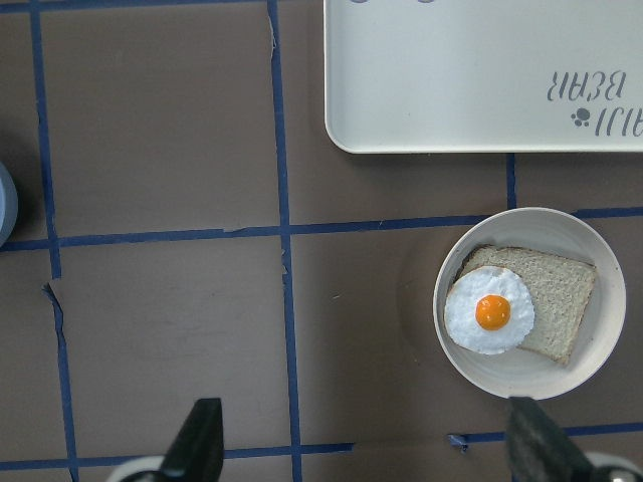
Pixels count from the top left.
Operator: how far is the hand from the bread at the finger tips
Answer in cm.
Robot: 39.3 centimeters
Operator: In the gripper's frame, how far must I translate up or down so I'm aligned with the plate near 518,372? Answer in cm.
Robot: 11.6 centimeters down
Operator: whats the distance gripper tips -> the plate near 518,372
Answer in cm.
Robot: 39.5 centimeters
